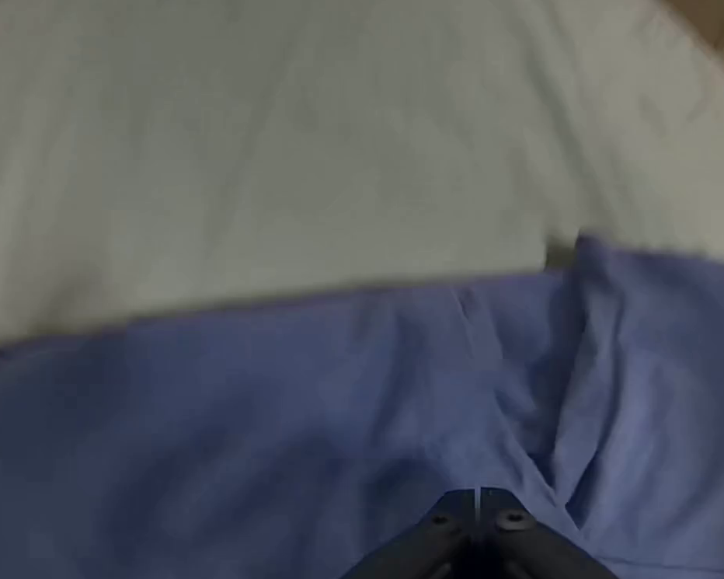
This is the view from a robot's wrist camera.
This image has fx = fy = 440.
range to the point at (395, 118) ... 22.3 cm.
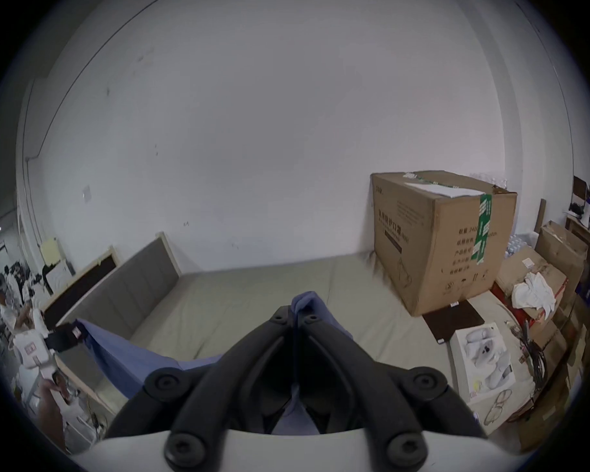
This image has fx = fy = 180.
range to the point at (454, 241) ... 47.9 cm.
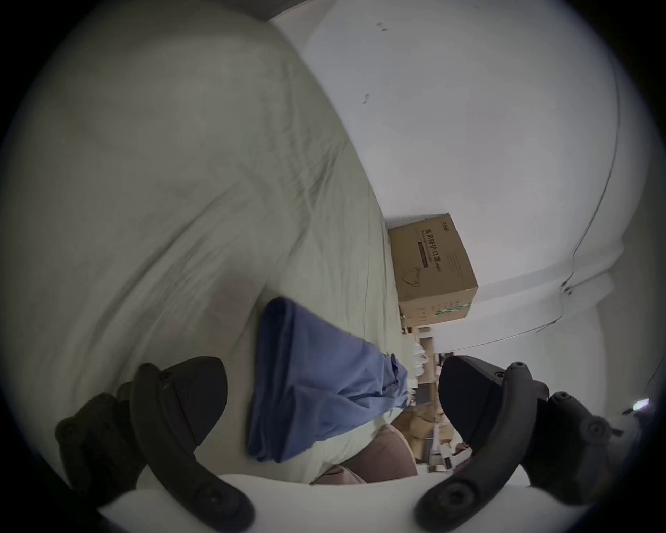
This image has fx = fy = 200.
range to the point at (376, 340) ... 47.2 cm.
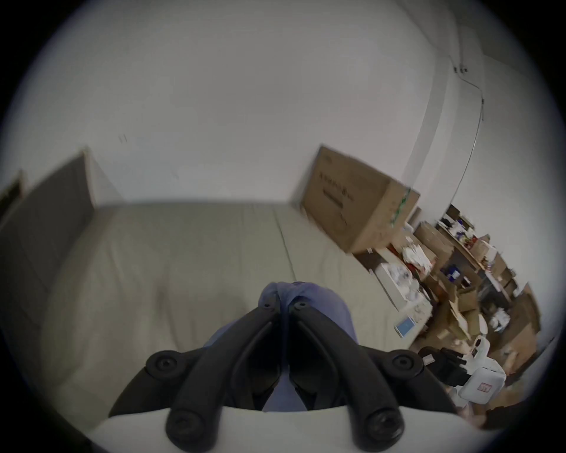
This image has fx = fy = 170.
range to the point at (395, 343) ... 48.4 cm.
